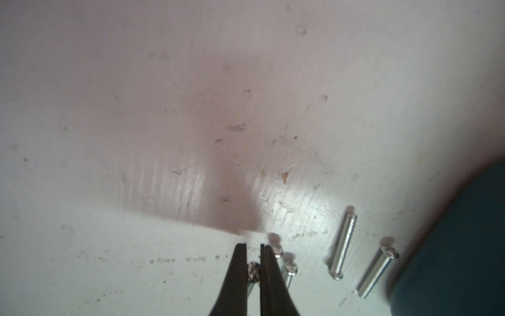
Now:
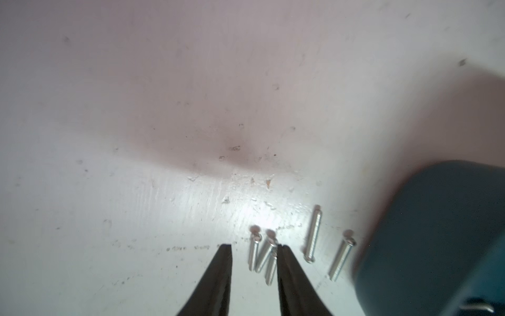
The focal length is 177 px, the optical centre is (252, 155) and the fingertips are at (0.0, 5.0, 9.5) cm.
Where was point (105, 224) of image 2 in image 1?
[64, 231]
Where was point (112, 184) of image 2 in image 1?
[66, 179]
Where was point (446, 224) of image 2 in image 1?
out of view
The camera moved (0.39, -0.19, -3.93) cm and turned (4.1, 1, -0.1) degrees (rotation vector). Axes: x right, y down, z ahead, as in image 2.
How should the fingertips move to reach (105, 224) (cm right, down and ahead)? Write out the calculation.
Same point in image 1: (64, 231)
Lens distortion: small
Without the rotation = (64, 231) rotated by (-4.1, -1, 0.1) degrees = (50, 248)
Disparity in x = 50 − 105 = -55 px
Pixels from centre = 50 − 252 = -202 px
Depth = (focal length × move right − pixels from centre × move ahead) ÷ disparity = (177 × 0.39 − (-202) × (-3.93)) ÷ (-55) = (69.03 − 793.86) ÷ (-55) = -724.83 ÷ (-55) = 13.2 cm
Right of the camera ≈ -11.0 cm
Down from the camera ≈ 4.8 cm
From the fingertips = (right, down, depth) − fingertips = (-11.0, 4.8, 13.2) − (0.0, 5.0, 9.5) = (-11.0, -0.2, 3.7) cm
Between the fingers? no
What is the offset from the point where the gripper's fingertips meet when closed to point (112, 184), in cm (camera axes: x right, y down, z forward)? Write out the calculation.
Same point in image 1: (66, 179)
Lens distortion: small
Without the rotation = (66, 179) rotated by (-4.1, -1, 0.1) degrees = (57, 192)
Disparity in x = 57 − 112 = -55 px
Pixels from centre = 57 − 252 = -195 px
Depth = (focal length × move right − pixels from centre × move ahead) ÷ disparity = (177 × 0.39 − (-195) × (-3.93)) ÷ (-55) = (69.03 − 766.35) ÷ (-55) = -697.32 ÷ (-55) = 12.7 cm
Right of the camera = (x − centre x) × depth ÷ focal length = (112 − 252) × 12.7 ÷ 177 = -10.0 cm
Down from the camera = (y − centre y) × depth ÷ focal length = (184 − 155) × 12.7 ÷ 177 = 2.1 cm
From the fingertips = (right, down, depth) − fingertips = (-10.0, 2.1, 12.7) − (0.0, 5.0, 9.5) = (-10.0, -2.9, 3.2) cm
Between the fingers? no
